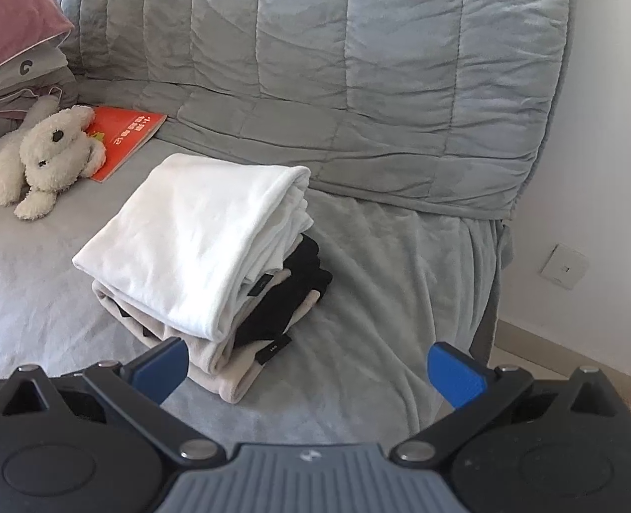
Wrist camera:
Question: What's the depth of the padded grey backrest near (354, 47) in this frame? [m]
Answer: 0.384m

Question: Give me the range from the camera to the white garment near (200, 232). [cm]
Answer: 28.1cm

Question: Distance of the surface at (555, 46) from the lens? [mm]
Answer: 281mm

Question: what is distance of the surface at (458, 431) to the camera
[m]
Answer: 0.061m

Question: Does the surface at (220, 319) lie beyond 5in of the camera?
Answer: yep

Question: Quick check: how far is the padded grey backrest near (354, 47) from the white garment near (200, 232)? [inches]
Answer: 11.1in

